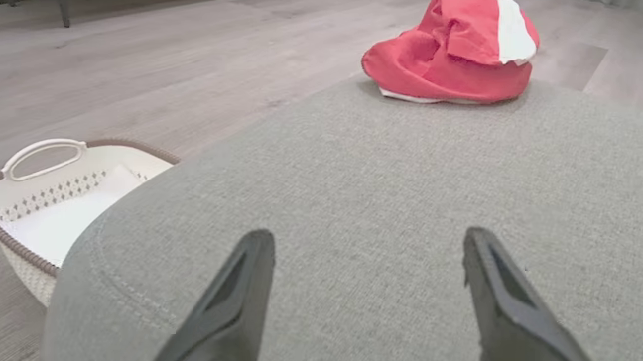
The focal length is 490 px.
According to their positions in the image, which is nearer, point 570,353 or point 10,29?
point 570,353

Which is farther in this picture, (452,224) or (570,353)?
(452,224)

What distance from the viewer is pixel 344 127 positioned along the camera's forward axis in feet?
1.262

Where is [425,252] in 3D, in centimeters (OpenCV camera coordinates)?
(5.7, 3.9, 25.8)

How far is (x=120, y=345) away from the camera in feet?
0.830

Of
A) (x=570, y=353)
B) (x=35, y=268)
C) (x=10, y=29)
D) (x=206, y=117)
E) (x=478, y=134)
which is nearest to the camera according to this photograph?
(x=570, y=353)

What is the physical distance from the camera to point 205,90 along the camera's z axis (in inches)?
52.72

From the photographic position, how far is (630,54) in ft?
6.940

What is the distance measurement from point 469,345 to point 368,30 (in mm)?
1906

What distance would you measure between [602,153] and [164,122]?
0.999 meters

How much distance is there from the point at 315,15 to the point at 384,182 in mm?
1906

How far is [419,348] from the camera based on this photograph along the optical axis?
0.216 metres

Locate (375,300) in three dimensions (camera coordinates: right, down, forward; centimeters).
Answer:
(2.7, 6.0, 23.7)

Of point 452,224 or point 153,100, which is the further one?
point 153,100

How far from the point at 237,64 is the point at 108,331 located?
1333 mm

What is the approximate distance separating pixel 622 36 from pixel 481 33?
2536 mm

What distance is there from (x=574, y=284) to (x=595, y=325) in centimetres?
2.6

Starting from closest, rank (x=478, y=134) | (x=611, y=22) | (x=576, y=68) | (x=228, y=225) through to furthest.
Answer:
(x=228, y=225), (x=478, y=134), (x=576, y=68), (x=611, y=22)

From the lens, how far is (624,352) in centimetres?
20.5

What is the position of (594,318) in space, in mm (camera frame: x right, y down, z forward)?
(133, 67, 220)

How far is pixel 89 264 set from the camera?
28.1 cm

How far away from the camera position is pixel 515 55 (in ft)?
1.387

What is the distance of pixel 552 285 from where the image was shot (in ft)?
0.778
